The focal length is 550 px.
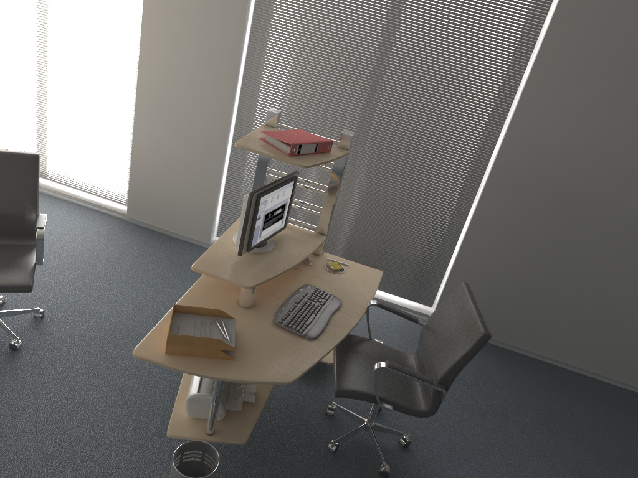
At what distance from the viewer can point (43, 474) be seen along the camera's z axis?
104 inches

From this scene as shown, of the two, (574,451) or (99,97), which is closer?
(574,451)

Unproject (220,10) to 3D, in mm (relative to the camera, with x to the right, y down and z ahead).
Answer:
(-711, -1650, 3980)

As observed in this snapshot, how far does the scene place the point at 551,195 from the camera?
3951 millimetres

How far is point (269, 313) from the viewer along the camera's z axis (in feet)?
9.62

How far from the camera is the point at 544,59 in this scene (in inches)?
142

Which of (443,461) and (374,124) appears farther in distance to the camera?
(374,124)

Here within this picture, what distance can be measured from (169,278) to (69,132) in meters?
1.65

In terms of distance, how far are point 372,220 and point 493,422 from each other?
1732 mm

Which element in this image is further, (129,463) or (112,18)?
(112,18)

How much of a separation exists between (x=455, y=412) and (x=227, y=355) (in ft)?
6.12

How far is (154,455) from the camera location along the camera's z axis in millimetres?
2868

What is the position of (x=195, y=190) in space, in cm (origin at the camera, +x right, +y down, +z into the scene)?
(-104, -40, 463)

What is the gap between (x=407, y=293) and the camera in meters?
4.63

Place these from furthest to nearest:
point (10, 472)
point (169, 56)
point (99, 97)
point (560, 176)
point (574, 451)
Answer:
point (99, 97), point (169, 56), point (560, 176), point (574, 451), point (10, 472)

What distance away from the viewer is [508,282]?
4.29 m

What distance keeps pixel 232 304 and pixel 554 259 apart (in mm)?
2535

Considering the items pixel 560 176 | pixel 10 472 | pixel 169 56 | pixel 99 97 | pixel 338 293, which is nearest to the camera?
pixel 10 472

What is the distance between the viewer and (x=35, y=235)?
3.39 meters

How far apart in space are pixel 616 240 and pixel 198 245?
130 inches

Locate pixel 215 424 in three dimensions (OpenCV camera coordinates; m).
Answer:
(-0.51, 0.91, 2.70)

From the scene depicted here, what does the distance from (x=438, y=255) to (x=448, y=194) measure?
52 centimetres

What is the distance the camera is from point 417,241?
14.5 ft
